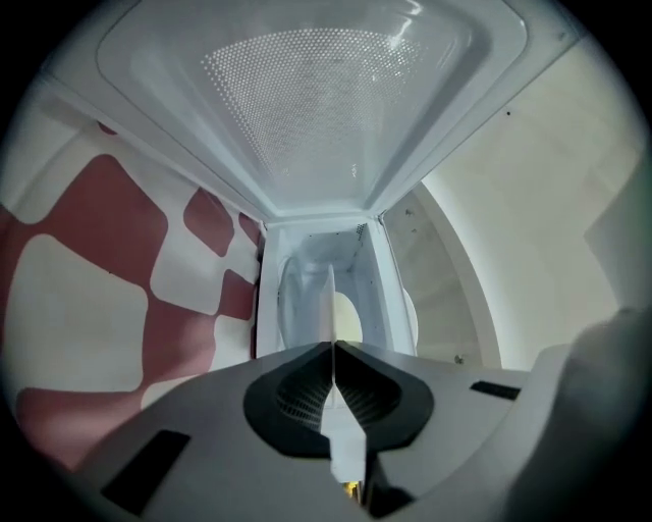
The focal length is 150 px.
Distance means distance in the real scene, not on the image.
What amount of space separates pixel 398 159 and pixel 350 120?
0.067 metres

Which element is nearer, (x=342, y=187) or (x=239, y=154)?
(x=239, y=154)

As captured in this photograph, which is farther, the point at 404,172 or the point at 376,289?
the point at 376,289

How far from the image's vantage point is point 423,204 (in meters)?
1.627

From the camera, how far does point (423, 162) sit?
126mm

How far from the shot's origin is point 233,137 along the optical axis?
87mm

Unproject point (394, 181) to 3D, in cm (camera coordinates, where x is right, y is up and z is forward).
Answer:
(8.3, 10.1, 16.8)

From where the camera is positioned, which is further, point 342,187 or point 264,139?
point 342,187

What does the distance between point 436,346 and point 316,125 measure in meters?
3.878

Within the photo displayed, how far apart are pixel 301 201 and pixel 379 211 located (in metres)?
0.145

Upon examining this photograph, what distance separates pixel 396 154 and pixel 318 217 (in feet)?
0.589

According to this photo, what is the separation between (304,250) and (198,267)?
280 mm

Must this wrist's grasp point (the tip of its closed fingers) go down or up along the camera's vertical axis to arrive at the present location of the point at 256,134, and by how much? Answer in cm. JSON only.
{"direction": "up", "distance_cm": 15.2}

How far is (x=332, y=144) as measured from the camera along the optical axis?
0.371ft

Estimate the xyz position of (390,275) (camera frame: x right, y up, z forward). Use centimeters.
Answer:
(10.6, -2.1, 24.7)

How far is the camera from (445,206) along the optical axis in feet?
4.522

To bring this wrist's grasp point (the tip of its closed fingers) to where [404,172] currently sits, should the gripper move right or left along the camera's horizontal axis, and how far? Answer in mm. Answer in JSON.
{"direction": "right", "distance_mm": 78}

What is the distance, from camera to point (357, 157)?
0.132m

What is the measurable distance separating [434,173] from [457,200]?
574 millimetres

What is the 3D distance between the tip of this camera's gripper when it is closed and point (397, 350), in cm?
14.5

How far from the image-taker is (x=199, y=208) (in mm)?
135

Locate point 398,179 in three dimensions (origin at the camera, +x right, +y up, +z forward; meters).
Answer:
(0.086, 0.101, 0.163)

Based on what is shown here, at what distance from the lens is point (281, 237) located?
0.950 feet

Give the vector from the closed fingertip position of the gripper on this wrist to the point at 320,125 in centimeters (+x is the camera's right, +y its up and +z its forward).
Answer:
(-1.4, 15.7, -1.7)

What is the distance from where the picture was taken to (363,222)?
0.296 m

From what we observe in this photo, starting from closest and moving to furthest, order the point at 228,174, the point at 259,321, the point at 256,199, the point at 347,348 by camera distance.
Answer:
the point at 347,348 < the point at 228,174 < the point at 256,199 < the point at 259,321

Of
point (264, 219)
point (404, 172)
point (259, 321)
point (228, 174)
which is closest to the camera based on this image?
point (228, 174)
